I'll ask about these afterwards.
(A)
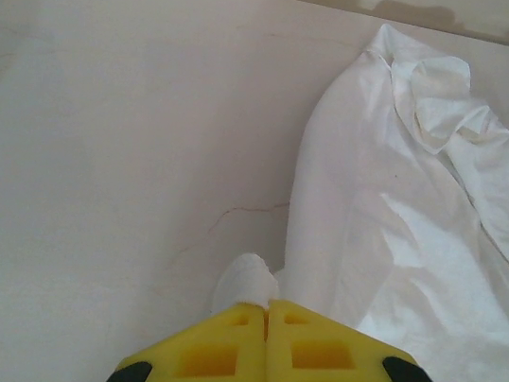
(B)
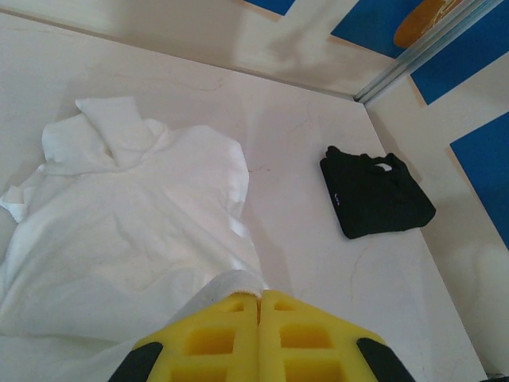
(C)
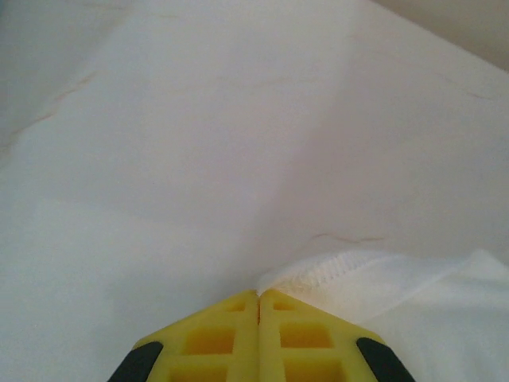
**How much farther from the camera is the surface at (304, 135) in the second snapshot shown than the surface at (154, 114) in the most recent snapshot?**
16.5 inches

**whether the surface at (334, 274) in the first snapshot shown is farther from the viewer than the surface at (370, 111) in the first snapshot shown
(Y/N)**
N

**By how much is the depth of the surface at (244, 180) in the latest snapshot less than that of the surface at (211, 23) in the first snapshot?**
6.4 inches

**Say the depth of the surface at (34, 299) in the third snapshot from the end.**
10.2 inches

